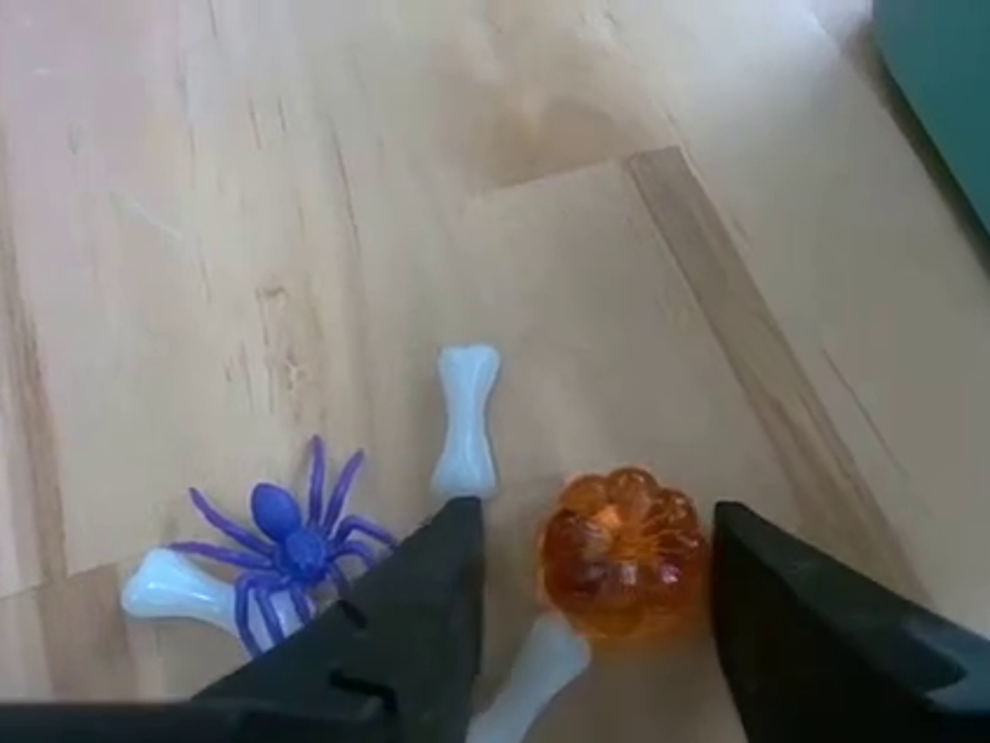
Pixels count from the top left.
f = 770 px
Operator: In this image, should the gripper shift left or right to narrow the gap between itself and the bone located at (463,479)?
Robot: Left.
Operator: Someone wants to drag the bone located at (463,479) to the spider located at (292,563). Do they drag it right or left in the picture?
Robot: Left.
